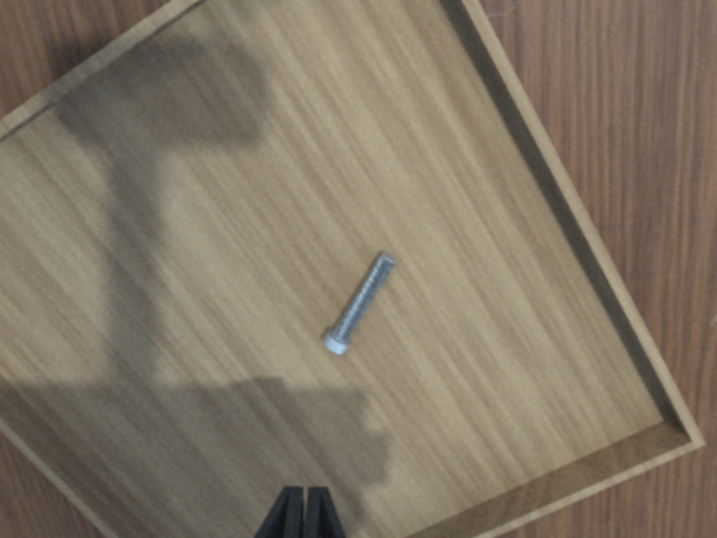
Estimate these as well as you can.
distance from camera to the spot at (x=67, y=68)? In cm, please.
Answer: 18.6 centimeters
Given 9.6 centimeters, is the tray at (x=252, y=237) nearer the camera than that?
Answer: no
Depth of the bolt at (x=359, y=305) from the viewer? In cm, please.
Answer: 20.6 centimeters
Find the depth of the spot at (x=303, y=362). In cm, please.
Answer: 22.1 centimeters
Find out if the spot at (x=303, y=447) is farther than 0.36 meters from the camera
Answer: no
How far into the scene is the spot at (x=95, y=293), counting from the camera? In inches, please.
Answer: 8.3 inches
